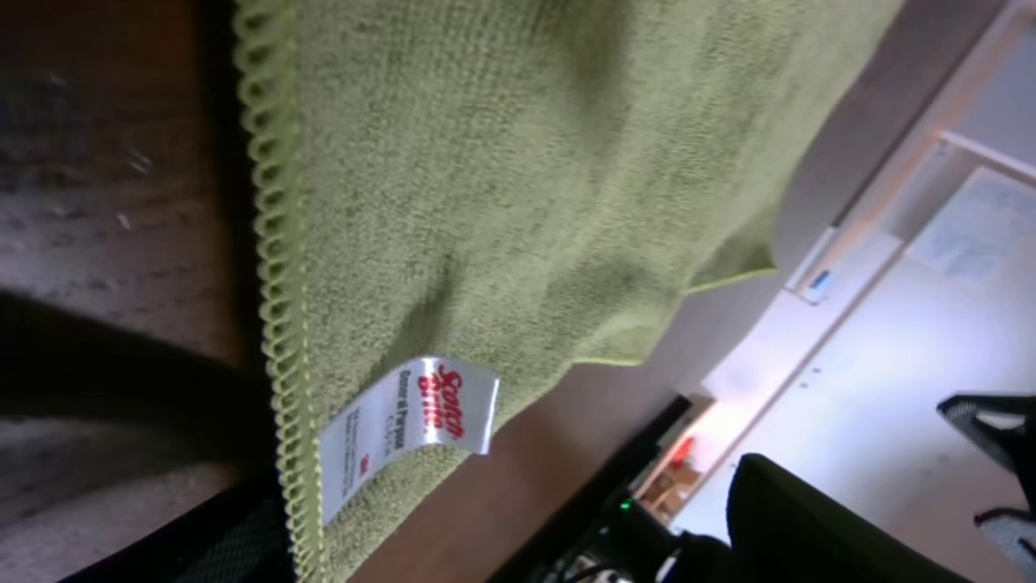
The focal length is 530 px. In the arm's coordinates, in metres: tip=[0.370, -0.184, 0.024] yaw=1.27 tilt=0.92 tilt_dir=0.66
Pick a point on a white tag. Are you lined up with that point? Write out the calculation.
White tag: pixel (429, 404)
Going straight down, the gripper lands at: (407, 373)
Error right in the image ≈ 0.002 m
Error up in the image ≈ -0.012 m
Image right, in the arm's axes = (cos(yaw), sin(yaw)) = (cos(1.27), sin(1.27)) = (0.296, 0.955)
Image up, in the arm's axes = (-sin(yaw), cos(yaw)) = (-0.955, 0.296)
Move = error right * image right + error up * image up = 0.002 * (0.296, 0.955) + (-0.012) * (-0.955, 0.296) = (0.012, -0.002) m
Goal = tip + move = (0.370, -0.184) + (0.012, -0.002) = (0.382, -0.186) m
Length of the move = sqrt(0.012^2 + (-0.002)^2) = 0.012 m
Lined up (within 0.02 m)? 0.012 < 0.02, so yes
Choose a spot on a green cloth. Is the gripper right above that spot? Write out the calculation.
Green cloth: pixel (526, 154)
Going straight down, the gripper lands at: (407, 373)
Error right in the image ≈ 0.037 m
Error up in the image ≈ 0.032 m
Image right, in the arm's axes = (cos(yaw), sin(yaw)) = (cos(1.27), sin(1.27)) = (0.296, 0.955)
Image up, in the arm's axes = (-sin(yaw), cos(yaw)) = (-0.955, 0.296)
Move = error right * image right + error up * image up = 0.037 * (0.296, 0.955) + 0.032 * (-0.955, 0.296) = (-0.020, 0.045) m
Goal = tip + move = (0.370, -0.184) + (-0.020, 0.045) = (0.350, -0.139) m
Length of the move = sqrt((-0.020)^2 + 0.045^2) = 0.049 m
Lined up (within 0.02 m)? 0.049 >= 0.02, so no
